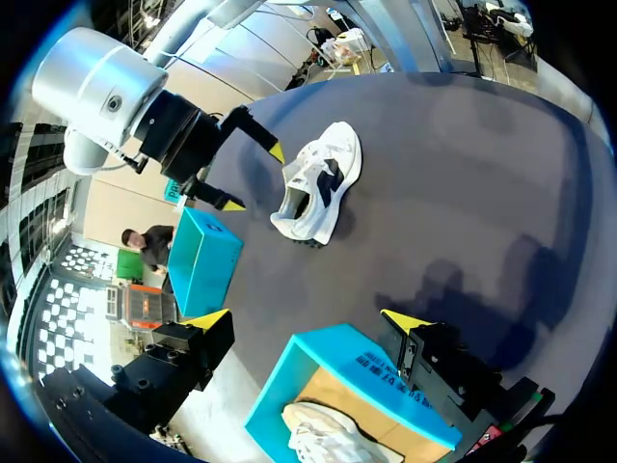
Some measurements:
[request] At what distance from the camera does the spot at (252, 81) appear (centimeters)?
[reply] About 182.6 centimeters.
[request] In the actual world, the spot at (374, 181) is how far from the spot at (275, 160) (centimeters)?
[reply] About 36.6 centimeters.
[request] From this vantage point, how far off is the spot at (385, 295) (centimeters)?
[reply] About 32.5 centimeters.
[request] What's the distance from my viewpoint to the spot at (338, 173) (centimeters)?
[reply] About 38.6 centimeters.
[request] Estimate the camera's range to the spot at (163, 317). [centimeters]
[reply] About 287.1 centimeters.
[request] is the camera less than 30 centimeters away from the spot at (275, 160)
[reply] No.
